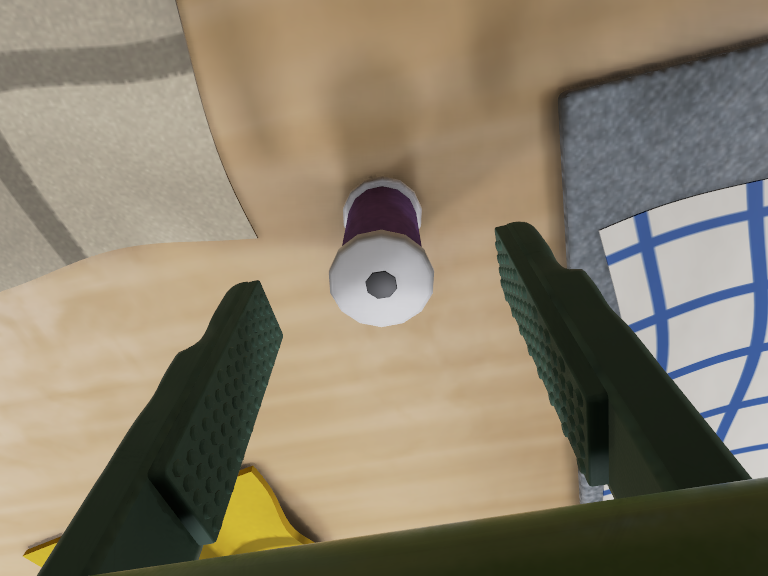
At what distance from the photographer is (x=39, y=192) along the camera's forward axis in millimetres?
187

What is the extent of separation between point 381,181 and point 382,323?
0.063 meters

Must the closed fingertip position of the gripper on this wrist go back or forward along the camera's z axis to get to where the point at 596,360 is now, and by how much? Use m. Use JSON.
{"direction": "back", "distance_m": 0.070}

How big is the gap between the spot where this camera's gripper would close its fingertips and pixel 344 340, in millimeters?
87

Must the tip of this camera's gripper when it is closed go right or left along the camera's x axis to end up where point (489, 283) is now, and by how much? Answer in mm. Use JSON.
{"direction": "right", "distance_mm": 49}

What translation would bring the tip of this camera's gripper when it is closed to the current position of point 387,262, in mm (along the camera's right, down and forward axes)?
(2, -4, -9)

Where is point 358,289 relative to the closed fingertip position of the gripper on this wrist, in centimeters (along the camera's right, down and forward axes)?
(-0.7, 0.4, -0.4)

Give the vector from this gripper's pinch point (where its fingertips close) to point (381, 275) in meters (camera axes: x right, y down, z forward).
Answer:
(0.000, 0.000, -0.007)

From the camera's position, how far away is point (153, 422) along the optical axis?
0.297 feet

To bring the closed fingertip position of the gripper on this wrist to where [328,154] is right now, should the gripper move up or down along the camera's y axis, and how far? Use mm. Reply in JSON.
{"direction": "up", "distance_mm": 49}

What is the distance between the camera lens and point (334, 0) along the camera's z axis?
0.155 metres

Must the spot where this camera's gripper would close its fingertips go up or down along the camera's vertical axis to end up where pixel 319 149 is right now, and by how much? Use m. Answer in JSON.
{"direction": "up", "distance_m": 0.050}

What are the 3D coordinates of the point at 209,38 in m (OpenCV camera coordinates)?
(-0.061, -0.087, 0.161)

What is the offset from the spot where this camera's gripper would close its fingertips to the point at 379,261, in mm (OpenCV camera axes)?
(-1, -4, -9)

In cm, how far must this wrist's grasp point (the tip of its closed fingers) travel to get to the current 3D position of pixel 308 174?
6.4

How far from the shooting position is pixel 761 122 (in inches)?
6.56

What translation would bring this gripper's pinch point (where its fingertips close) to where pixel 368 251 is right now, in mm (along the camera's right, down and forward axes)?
(-4, -7, -11)

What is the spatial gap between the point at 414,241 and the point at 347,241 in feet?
0.070

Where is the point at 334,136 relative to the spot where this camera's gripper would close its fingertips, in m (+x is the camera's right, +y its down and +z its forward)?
(-0.018, -0.054, 0.031)
